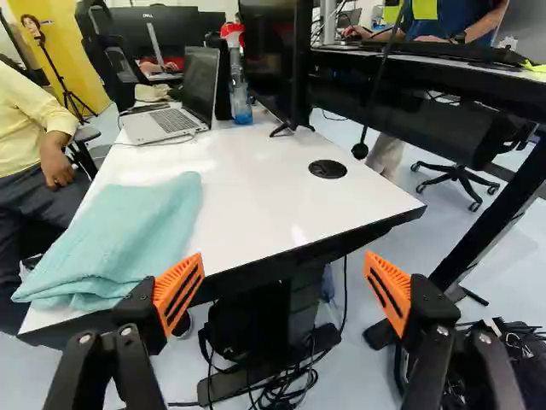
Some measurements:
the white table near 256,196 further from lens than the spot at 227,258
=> yes
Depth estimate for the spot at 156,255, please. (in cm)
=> approx. 26.7 centimeters
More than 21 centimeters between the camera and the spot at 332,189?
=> yes
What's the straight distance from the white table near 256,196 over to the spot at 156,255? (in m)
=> approx. 0.190 meters
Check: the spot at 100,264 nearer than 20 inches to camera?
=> yes
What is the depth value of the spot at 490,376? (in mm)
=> approx. 81 millimeters
